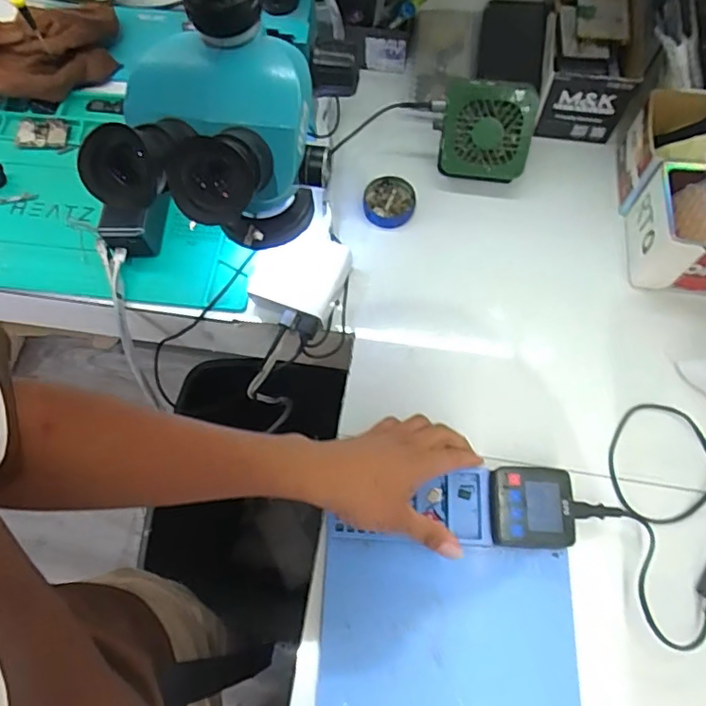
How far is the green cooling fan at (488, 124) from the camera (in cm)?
60.8
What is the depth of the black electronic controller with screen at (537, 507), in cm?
49.3
